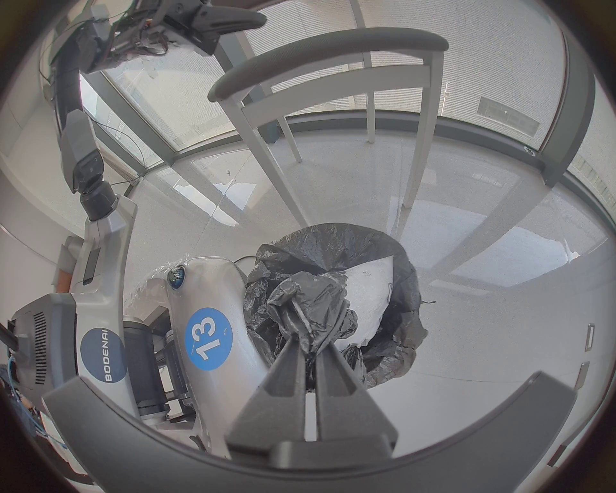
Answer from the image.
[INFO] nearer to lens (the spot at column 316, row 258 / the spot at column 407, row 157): The spot at column 316, row 258.
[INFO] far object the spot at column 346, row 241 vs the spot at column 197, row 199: The spot at column 197, row 199.
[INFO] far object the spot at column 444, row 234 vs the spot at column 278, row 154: The spot at column 278, row 154.
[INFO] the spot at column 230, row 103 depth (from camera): 7.3 inches.
